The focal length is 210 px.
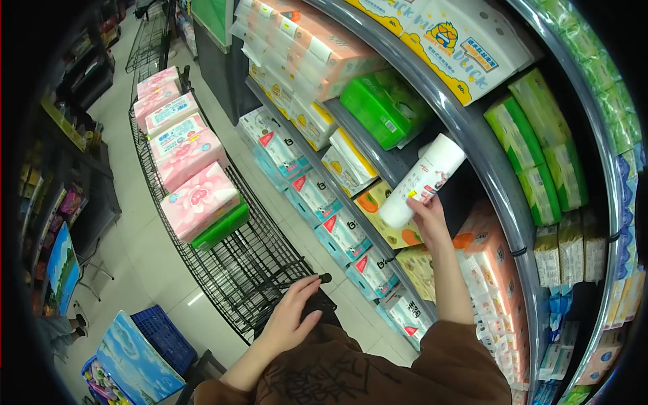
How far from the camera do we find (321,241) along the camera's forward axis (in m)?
1.309

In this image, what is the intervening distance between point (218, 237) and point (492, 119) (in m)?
0.695

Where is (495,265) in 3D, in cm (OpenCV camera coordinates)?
(46.7, 13.9, 45.7)

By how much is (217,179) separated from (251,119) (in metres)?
1.120

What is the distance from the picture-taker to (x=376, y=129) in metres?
0.553

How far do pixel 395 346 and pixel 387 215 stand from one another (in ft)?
5.489

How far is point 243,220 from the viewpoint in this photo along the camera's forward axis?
0.448 m

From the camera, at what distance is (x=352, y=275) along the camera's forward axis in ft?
4.365

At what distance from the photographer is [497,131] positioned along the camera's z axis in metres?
0.360

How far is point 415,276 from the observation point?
88.5cm

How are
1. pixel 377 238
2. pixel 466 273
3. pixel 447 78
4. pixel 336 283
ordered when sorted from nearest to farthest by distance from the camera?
pixel 447 78 < pixel 466 273 < pixel 377 238 < pixel 336 283

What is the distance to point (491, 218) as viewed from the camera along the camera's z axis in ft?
1.936

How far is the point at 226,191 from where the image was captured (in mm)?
326

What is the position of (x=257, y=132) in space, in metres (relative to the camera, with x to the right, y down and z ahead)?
(-0.506, -0.557, 1.213)

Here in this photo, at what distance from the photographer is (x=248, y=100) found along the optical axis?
1138mm

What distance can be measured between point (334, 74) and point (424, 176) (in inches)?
12.77

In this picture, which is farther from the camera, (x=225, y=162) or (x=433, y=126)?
(x=433, y=126)

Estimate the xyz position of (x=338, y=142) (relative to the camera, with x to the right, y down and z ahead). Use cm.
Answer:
(1.4, -25.6, 68.0)

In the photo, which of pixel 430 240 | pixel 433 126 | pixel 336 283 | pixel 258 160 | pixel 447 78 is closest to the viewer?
pixel 447 78

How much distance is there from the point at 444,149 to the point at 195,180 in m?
0.491

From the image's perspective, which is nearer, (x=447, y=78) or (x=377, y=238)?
(x=447, y=78)

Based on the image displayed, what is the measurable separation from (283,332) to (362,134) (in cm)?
55.7

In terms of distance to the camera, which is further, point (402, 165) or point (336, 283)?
point (336, 283)
